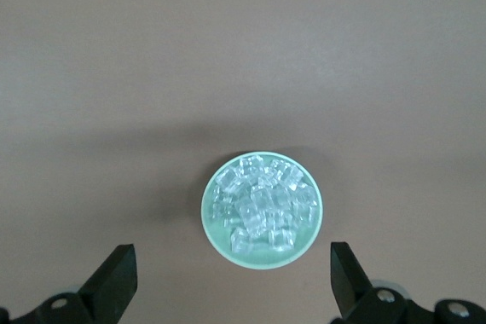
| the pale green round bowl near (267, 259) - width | 13cm |
